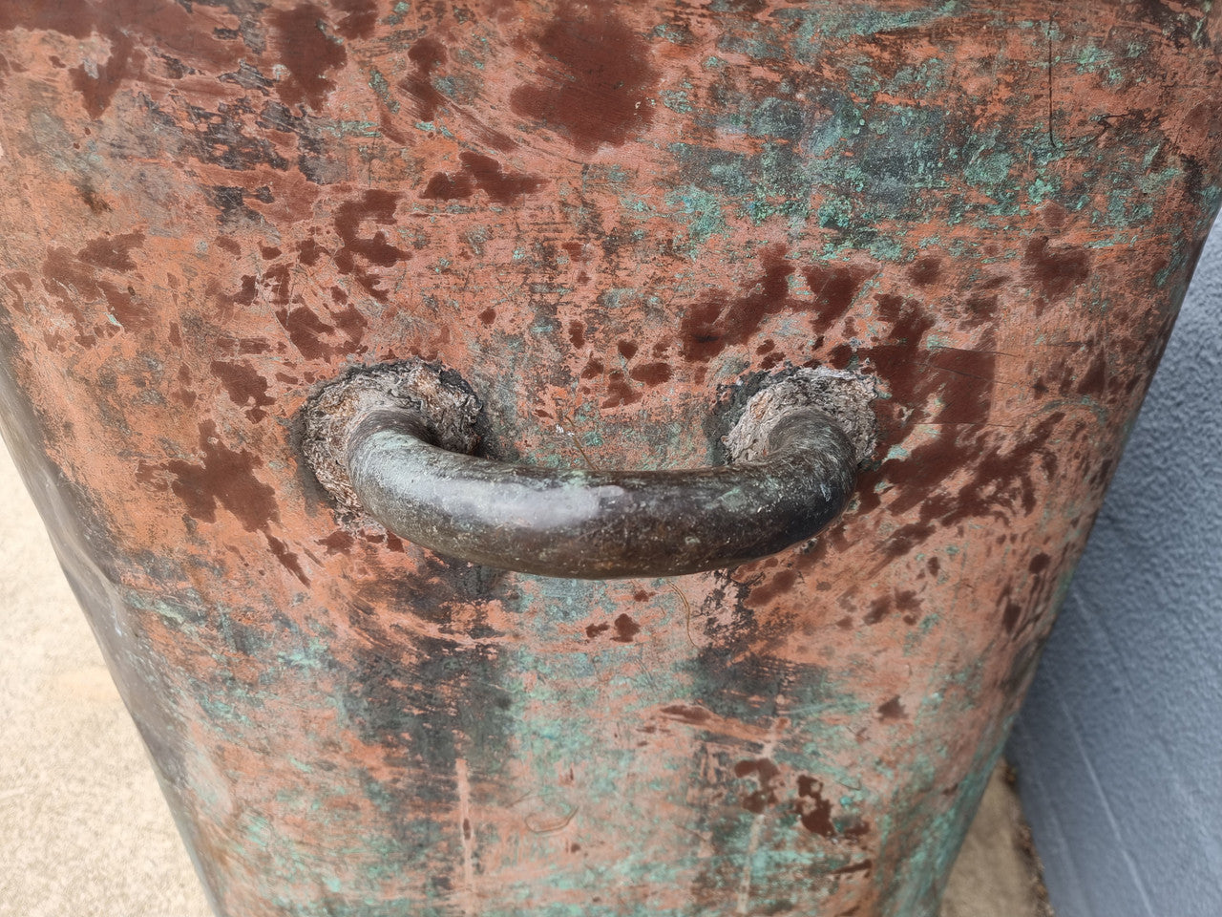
Question: How long is the tarnished handle grip?
Answer: 15.5 centimeters

Question: At what distance from the camera does the tarnished handle grip appear?
Answer: 46.2 centimeters

